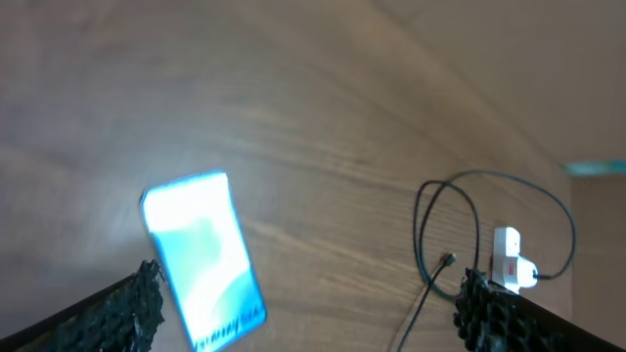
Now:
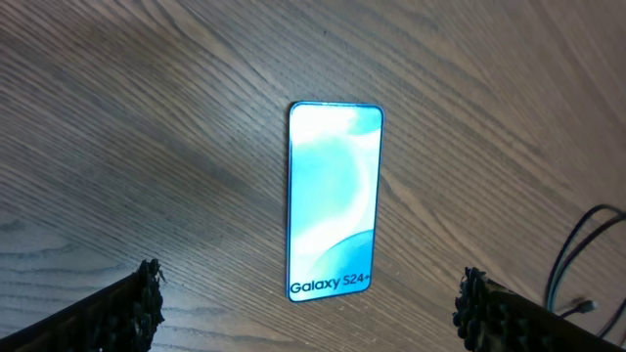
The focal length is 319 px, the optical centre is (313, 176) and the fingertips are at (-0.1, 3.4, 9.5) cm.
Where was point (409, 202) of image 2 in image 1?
[275, 236]
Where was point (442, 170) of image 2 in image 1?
[293, 201]
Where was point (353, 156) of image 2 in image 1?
[211, 217]
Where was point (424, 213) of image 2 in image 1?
[292, 239]
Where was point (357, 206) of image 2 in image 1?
[226, 256]
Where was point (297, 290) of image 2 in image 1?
[202, 347]
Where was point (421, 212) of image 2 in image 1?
[288, 240]
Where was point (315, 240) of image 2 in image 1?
[202, 297]
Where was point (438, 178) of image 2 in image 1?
[292, 207]
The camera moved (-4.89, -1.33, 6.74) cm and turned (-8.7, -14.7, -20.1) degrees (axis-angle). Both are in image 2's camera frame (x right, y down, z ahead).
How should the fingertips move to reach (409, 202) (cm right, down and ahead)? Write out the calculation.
Same point in image 1: (275, 236)
Lens distortion: small
With the camera's turn undone = (275, 236) rotated by (8.7, 14.7, 20.1) degrees = (346, 185)
Disparity in x = 346 - 409 = -63 px
Pixels from centre = 346 - 313 = 33 px
Depth = (focal length * move right - pixels from centre * move ahead) / disparity = (319 * (-4.89) - 33 * 6.74) / (-63) = (-1559.91 - 222.42) / (-63) = -1782.33 / (-63) = 28.3 cm
Right of the camera = (x - centre x) * depth / focal length = (409 - 313) * 28.3 / 319 = 8.5 cm
Down from the camera = (y - centre y) * depth / focal length = (202 - 176) * 28.3 / 319 = 2.3 cm
From the fingertips = (right, down, depth) - fingertips = (8.5, 2.3, 28.3) - (-0.1, 3.4, 9.5) = (8.6, -1.1, 18.8) cm
If I closed now, would that point be between the fingertips? no
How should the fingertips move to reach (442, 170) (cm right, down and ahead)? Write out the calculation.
Same point in image 1: (293, 201)
Lens distortion: small
With the camera's turn undone = (293, 201) rotated by (8.7, 14.7, 20.1) degrees = (375, 159)
Disparity in x = 375 - 442 = -67 px
Pixels from centre = 375 - 313 = 62 px
Depth = (focal length * move right - pixels from centre * move ahead) / disparity = (319 * (-4.89) - 62 * 6.74) / (-67) = (-1559.91 - 417.88) / (-67) = -1977.79 / (-67) = 29.5 cm
Right of the camera = (x - centre x) * depth / focal length = (442 - 313) * 29.5 / 319 = 11.9 cm
Down from the camera = (y - centre y) * depth / focal length = (170 - 176) * 29.5 / 319 = -0.6 cm
From the fingertips = (right, down, depth) - fingertips = (11.9, -0.6, 29.5) - (-0.1, 3.4, 9.5) = (12.0, -4.0, 20.0) cm
If I closed now, would that point be between the fingertips? no
